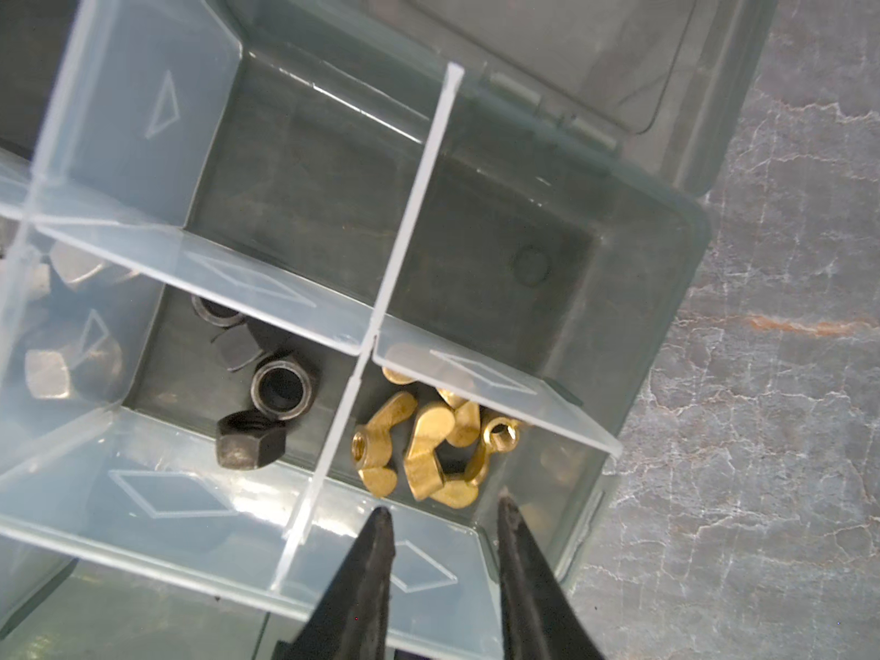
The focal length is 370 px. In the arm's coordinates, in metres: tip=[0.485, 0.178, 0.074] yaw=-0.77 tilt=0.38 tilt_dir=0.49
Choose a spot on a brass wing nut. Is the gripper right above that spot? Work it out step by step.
Brass wing nut: at (372, 438)
Where the gripper would land: (434, 455)
Error right in the image ≈ -0.023 m
Error up in the image ≈ 0.006 m
Image right, in the arm's axes = (cos(yaw), sin(yaw)) = (cos(-0.77), sin(-0.77)) = (0.718, -0.696)
Image up, in the arm's axes = (-sin(yaw), cos(yaw)) = (0.696, 0.718)
Move = error right × image right + error up × image up = -0.023 × (0.718, -0.696) + 0.006 × (0.696, 0.718) = (-0.012, 0.020) m
Target = tip + move = (0.485, 0.178) + (-0.012, 0.020) = (0.473, 0.198) m
Length of the move = √((-0.012)² + 0.020²) = 0.023 m
Lined up (within 0.02 m)? 0.023 ≥ 0.02, so no
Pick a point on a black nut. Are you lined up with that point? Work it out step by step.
Black nut: at (251, 436)
Where the gripper would land: (434, 455)
Error right in the image ≈ -0.062 m
Error up in the image ≈ 0.012 m
Image right, in the arm's axes = (cos(yaw), sin(yaw)) = (cos(-0.77), sin(-0.77)) = (0.718, -0.696)
Image up, in the arm's axes = (-sin(yaw), cos(yaw)) = (0.696, 0.718)
Move = error right × image right + error up × image up = -0.062 × (0.718, -0.696) + 0.012 × (0.696, 0.718) = (-0.036, 0.052) m
Target = tip + move = (0.485, 0.178) + (-0.036, 0.052) = (0.449, 0.230) m
Length of the move = √((-0.036)² + 0.052²) = 0.063 m
Lined up (within 0.02 m)? 0.063 ≥ 0.02, so no
